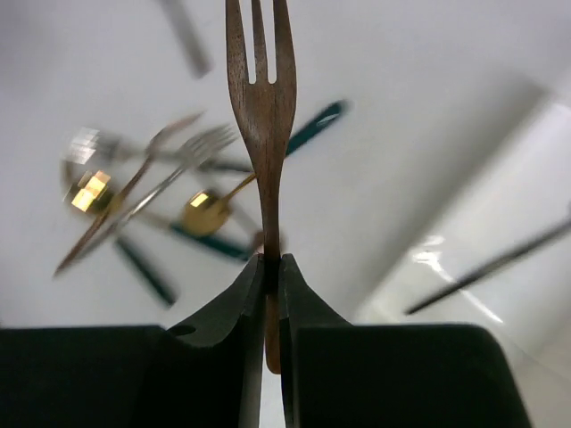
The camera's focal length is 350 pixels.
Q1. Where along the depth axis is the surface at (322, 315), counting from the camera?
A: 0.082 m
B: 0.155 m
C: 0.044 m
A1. A: 0.082 m

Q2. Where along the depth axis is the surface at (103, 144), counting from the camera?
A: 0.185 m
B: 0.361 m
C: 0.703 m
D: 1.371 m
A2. B: 0.361 m

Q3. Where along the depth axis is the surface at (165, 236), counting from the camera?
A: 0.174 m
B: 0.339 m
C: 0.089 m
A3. B: 0.339 m

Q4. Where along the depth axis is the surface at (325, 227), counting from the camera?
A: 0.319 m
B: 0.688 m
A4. A: 0.319 m

